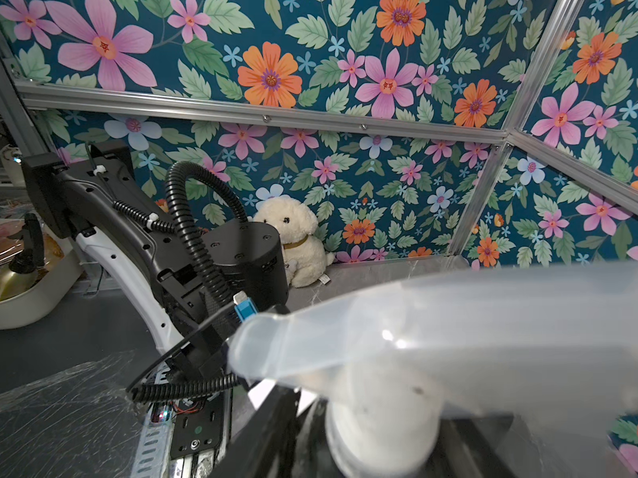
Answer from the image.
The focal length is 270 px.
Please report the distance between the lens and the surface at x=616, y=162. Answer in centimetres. 46 centimetres.
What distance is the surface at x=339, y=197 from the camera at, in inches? 28 inches.
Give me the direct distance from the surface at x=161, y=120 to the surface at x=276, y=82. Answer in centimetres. 23 centimetres.
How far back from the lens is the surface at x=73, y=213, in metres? 0.36 metres.
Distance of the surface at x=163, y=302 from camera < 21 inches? Yes.
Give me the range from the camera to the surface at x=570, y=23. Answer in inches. 21 inches.
